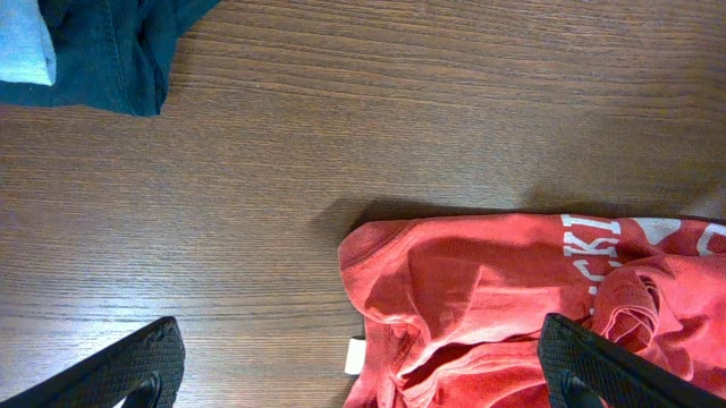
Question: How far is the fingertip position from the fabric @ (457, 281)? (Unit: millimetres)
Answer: 158 millimetres.

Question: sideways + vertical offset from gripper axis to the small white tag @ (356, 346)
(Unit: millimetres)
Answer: Left: 5 millimetres and down: 154 millimetres.

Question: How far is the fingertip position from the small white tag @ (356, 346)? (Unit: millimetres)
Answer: 208 millimetres.

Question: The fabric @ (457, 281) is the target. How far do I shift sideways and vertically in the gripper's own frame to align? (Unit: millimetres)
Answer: Right: 61 millimetres and down: 78 millimetres.

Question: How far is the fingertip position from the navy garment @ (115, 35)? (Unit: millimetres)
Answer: 180 millimetres.

